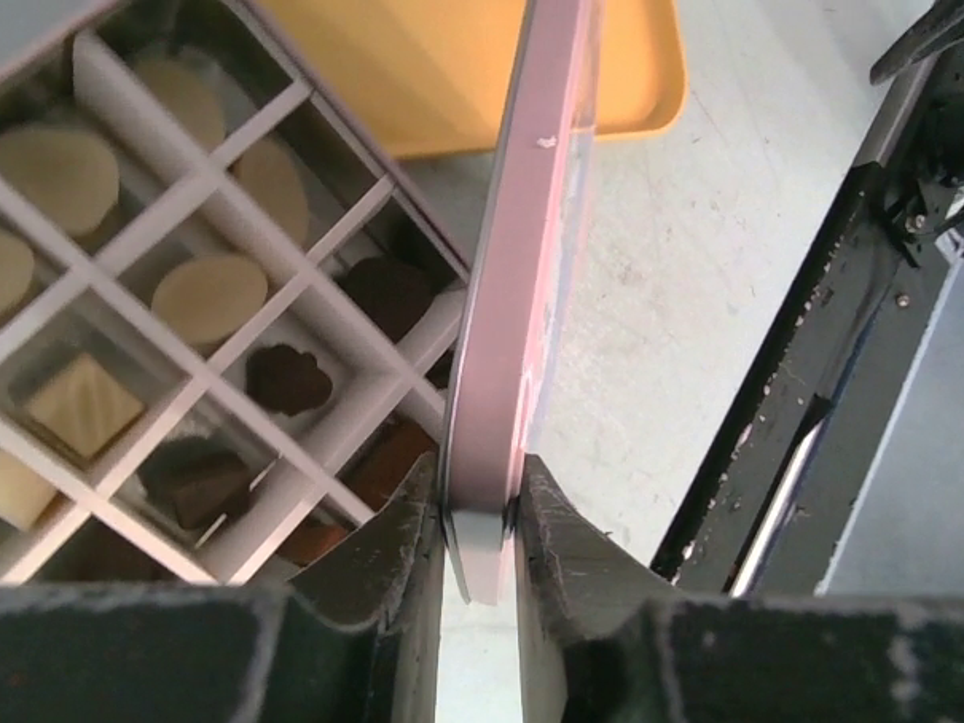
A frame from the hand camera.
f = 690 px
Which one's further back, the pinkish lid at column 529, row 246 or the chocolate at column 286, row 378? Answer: The chocolate.
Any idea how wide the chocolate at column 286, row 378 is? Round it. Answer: 3 cm.
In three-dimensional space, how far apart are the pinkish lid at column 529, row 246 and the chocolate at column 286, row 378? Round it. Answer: 15 cm.
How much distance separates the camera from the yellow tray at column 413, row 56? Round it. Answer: 29 cm.
